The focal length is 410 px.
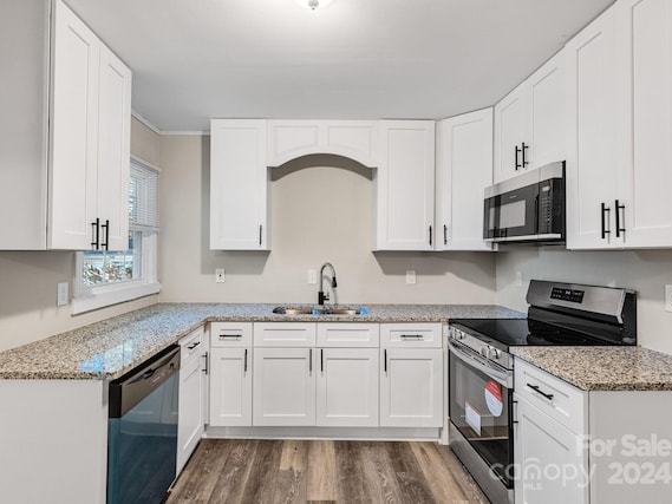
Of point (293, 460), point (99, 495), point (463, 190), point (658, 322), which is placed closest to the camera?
point (99, 495)

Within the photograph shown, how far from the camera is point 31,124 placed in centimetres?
159

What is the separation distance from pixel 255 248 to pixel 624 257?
2360mm

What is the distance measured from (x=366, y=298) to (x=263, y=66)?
2.03m

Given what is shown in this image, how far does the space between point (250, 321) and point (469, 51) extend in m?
2.13

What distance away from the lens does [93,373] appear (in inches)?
57.4

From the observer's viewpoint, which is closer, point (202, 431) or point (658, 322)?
point (658, 322)

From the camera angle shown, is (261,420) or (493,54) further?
(261,420)

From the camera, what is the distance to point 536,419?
179 cm

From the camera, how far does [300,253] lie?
3510 mm

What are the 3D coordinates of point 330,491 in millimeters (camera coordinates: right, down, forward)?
(-36, 1348, 2278)

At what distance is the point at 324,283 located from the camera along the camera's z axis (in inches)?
139

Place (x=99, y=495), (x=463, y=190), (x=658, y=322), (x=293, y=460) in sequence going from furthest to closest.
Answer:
(x=463, y=190) → (x=293, y=460) → (x=658, y=322) → (x=99, y=495)

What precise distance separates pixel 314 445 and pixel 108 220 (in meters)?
1.98

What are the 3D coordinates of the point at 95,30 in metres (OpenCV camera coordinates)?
(-1.16, -1.07, 1.91)

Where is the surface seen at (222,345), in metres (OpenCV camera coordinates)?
(-0.80, 0.66, 2.83)

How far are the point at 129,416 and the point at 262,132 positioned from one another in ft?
7.34

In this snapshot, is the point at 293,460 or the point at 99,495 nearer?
the point at 99,495

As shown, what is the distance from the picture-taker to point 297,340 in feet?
9.31

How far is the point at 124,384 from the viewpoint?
1.54 meters

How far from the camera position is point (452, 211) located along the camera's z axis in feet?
10.3

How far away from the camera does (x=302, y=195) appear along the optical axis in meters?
3.51

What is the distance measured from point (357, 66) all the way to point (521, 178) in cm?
118
